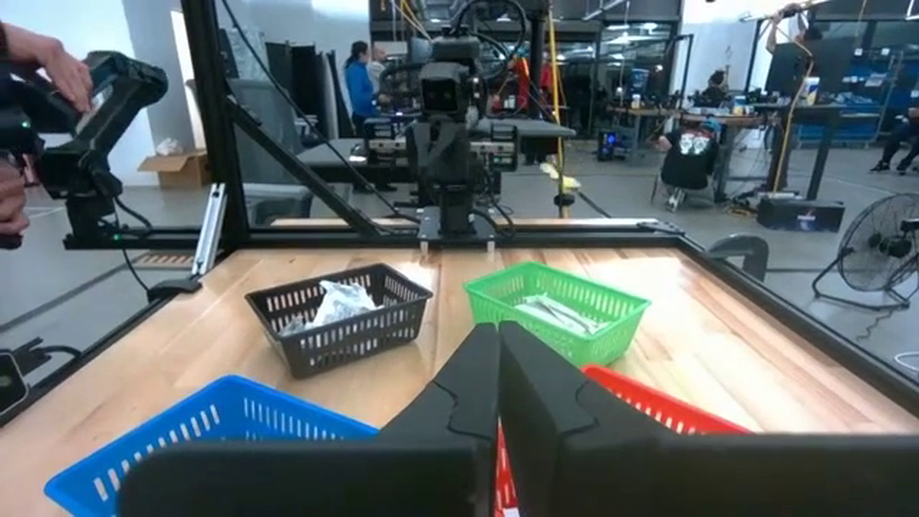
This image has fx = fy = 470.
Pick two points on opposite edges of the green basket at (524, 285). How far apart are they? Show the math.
Real span ≈ 16.8 cm
Edge pixels: (468, 283), (630, 339)
Span in the image = sqrt((630 - 468)^2 + (339 - 283)^2) = 171 px
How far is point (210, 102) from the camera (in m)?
0.681
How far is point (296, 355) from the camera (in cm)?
40.3
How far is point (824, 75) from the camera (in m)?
3.353
